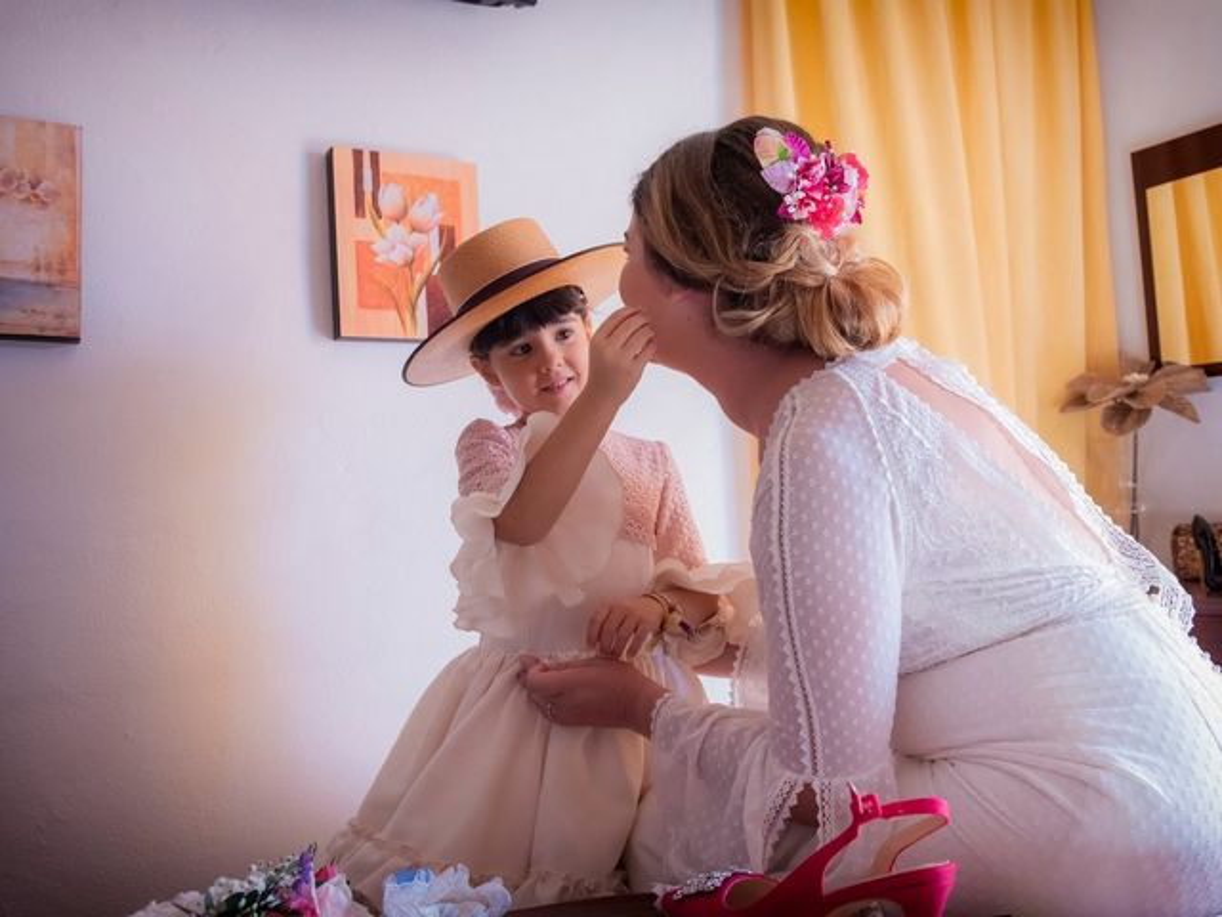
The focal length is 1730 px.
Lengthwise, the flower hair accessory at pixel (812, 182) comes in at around 12 centimetres.
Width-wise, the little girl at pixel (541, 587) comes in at 31 centimetres.
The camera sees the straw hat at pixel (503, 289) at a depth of 198 centimetres.
